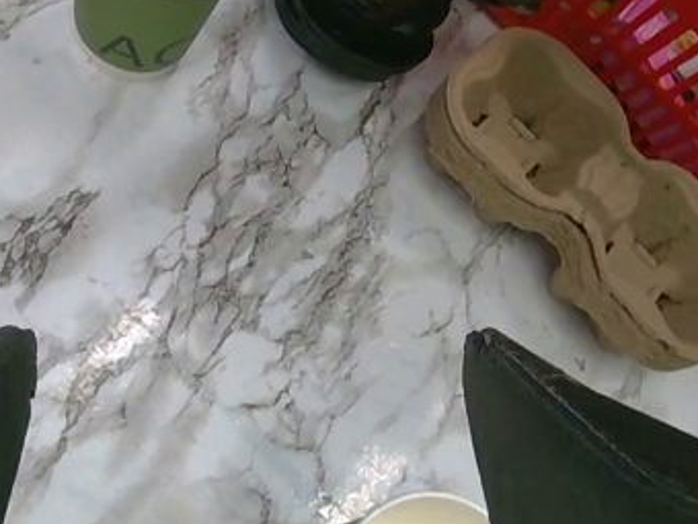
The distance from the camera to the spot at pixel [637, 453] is 9 centimeters.
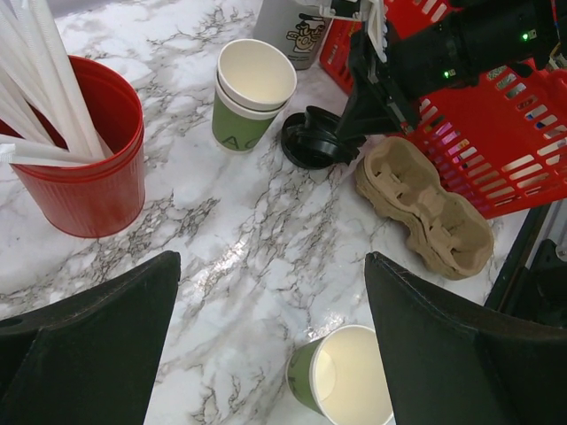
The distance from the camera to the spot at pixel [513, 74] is 39 centimeters.
